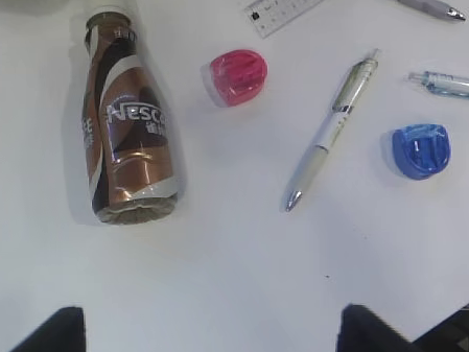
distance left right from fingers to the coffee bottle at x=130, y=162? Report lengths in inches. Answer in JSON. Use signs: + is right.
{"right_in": -2.0}

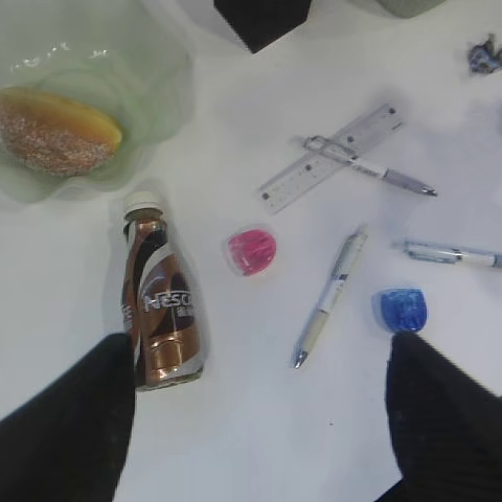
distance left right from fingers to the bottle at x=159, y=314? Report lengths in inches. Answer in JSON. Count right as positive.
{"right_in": -3.0}

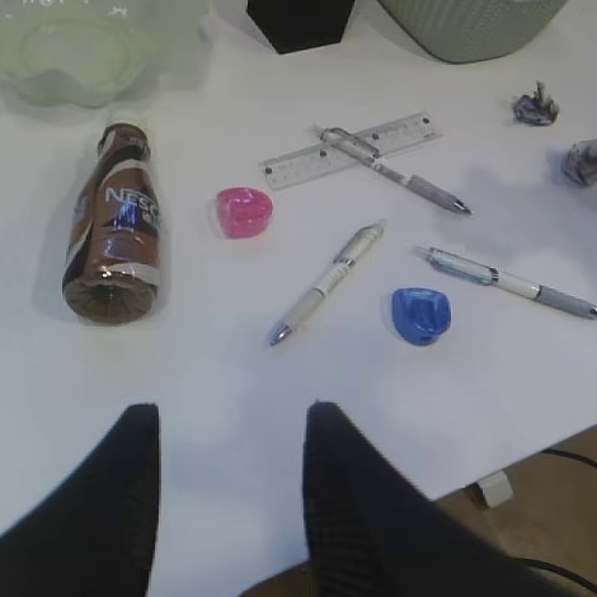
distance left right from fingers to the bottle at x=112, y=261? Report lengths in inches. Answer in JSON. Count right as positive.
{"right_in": -2.7}

